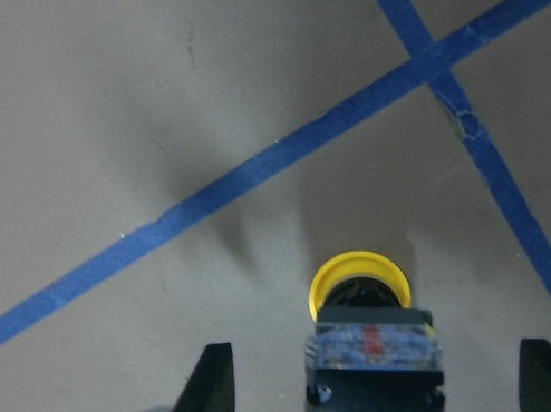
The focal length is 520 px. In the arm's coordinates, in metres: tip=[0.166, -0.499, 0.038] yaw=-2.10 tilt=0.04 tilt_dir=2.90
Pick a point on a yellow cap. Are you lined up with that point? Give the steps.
Yellow cap: at (350, 264)
Spot straight below the gripper: (373, 356)
Error right in the image ≈ -0.005 m
Error up in the image ≈ 0.017 m
Image right, in the arm's axes = (cos(yaw), sin(yaw)) = (cos(-2.10), sin(-2.10)) = (-0.505, -0.863)
Image up, in the arm's axes = (-sin(yaw), cos(yaw)) = (0.863, -0.505)
Move = error right × image right + error up × image up = -0.005 × (-0.505, -0.863) + 0.017 × (0.863, -0.505) = (0.017, -0.004) m
Goal = tip + move = (0.166, -0.499) + (0.017, -0.004) = (0.183, -0.503) m
Length of the move = √(0.017² + (-0.004)²) = 0.017 m
Lined up (within 0.02 m)? 0.017 < 0.02, so yes
